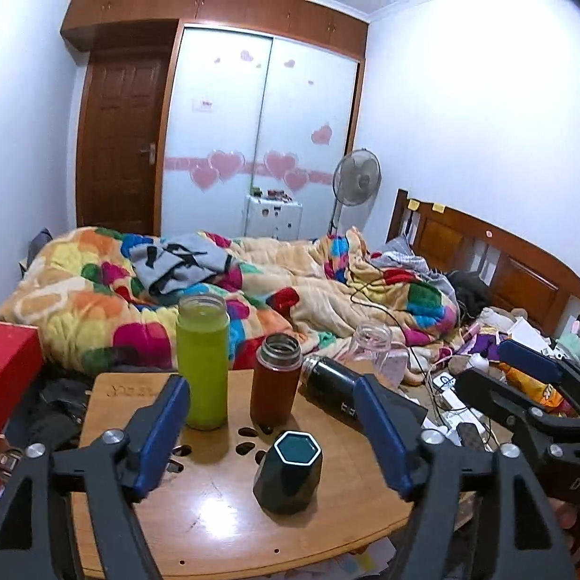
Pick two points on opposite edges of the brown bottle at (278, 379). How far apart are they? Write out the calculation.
True size: about 5.7 cm
Endpoints: (253, 376), (298, 383)
Size in pixels = sqrt((298 - 253)^2 + (383 - 376)^2) = 46 px
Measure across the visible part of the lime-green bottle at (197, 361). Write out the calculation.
True size: about 5.9 cm
Endpoints: (177, 361), (228, 362)
Size in pixels = sqrt((228 - 177)^2 + (362 - 361)^2) = 51 px
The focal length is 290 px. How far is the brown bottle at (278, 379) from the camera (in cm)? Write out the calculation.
Depth = focal length * true size / size in pixels = 290 * 5.7 / 46 = 35.9 cm
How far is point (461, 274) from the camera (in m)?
1.053
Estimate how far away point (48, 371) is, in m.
0.520
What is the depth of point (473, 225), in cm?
117.5
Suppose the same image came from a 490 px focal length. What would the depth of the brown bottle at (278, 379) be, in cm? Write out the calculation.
Depth = focal length * true size / size in pixels = 490 * 5.7 / 46 = 60.7 cm
